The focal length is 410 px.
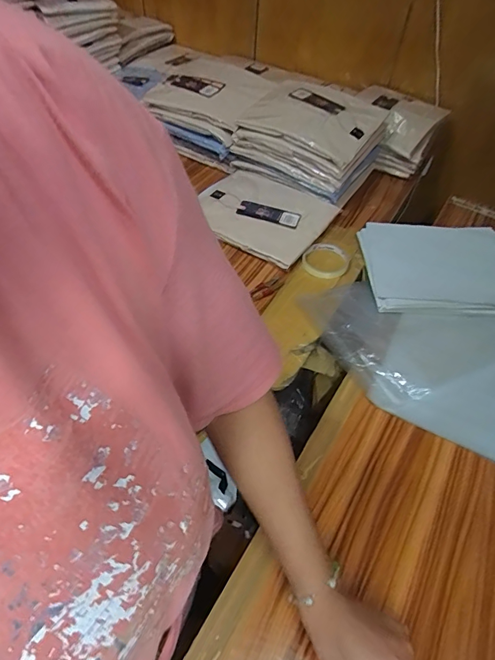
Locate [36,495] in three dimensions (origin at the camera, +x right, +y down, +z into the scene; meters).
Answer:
(-0.076, 0.060, 0.150)

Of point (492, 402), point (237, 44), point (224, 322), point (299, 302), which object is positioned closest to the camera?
point (224, 322)

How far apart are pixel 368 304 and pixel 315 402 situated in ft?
0.613

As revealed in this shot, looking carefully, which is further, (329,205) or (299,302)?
(329,205)

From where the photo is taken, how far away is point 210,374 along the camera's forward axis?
0.968 feet

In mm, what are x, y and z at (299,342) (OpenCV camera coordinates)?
(80, 19, 635)

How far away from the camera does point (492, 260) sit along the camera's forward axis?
764mm

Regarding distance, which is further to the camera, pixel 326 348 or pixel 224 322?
pixel 326 348

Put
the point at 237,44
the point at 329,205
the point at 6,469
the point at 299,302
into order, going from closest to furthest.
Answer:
the point at 6,469, the point at 299,302, the point at 329,205, the point at 237,44

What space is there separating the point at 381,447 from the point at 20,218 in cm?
49.6

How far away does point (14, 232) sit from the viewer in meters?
0.142

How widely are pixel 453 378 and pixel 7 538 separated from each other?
57.5 centimetres

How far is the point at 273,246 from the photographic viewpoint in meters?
0.757

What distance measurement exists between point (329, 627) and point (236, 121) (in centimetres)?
85.5

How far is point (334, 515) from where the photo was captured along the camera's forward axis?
1.568 feet

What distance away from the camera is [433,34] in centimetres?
97.8

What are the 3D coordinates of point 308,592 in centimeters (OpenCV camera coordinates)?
(5.3, 22.9, 36.0)

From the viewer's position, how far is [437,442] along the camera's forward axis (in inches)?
21.10

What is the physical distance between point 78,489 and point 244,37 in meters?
1.402

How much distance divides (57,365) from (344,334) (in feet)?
1.708

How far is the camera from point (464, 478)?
1.651 ft

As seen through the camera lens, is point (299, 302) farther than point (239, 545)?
No

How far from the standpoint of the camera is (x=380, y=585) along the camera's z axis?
43.4 centimetres
